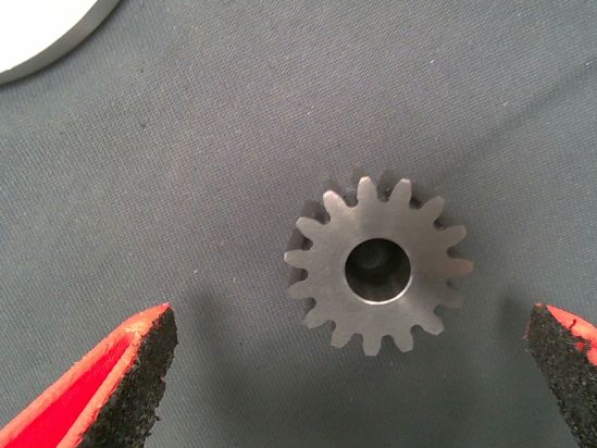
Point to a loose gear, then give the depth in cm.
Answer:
(377,265), 10.2 cm

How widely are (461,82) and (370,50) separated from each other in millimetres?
25

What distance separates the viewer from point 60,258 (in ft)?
0.404

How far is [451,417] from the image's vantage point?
125 mm

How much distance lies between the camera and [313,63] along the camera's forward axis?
0.108 m

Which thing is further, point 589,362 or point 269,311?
point 269,311

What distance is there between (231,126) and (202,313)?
5.4cm

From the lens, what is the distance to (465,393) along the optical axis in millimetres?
123

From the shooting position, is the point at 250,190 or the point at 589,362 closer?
the point at 589,362

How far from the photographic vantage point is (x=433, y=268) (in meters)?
0.091

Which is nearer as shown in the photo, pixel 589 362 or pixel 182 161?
pixel 589 362

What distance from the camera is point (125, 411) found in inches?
2.99

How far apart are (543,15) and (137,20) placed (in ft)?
0.339

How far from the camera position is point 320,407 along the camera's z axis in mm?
127

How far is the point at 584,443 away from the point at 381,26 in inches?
4.02

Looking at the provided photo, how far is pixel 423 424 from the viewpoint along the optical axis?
0.126 meters

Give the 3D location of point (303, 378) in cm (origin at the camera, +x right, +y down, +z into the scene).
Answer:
(0.2, 4.7, 12.6)

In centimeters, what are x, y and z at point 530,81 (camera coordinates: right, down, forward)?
(6.0, -3.7, 10.5)
